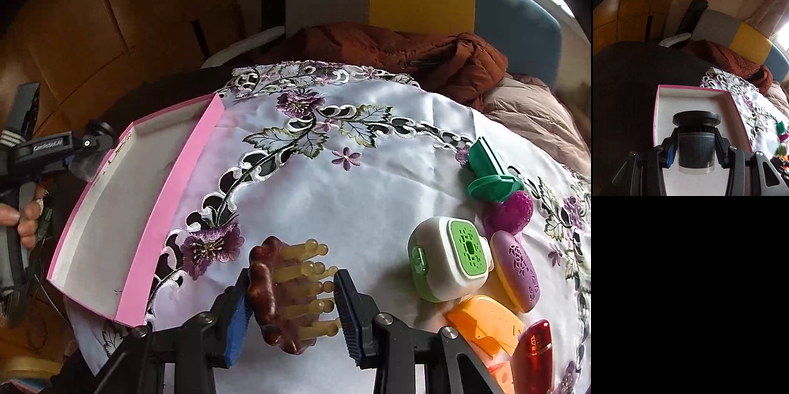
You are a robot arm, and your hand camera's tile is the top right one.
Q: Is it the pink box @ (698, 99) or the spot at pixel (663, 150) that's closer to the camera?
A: The spot at pixel (663, 150) is closer.
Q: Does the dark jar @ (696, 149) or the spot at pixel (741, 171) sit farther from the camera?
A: The dark jar @ (696, 149) sits farther back.
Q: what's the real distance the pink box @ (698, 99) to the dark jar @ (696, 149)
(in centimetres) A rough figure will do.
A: Straight line: 16 centimeters.
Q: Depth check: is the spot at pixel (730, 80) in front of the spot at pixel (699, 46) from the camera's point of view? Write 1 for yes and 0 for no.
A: 1
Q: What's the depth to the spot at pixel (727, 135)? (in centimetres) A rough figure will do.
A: Estimated at 19 centimeters.
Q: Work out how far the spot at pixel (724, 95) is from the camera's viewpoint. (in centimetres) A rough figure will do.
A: That's 25 centimeters.
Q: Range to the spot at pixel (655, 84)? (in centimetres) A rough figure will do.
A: Around 24 centimeters.
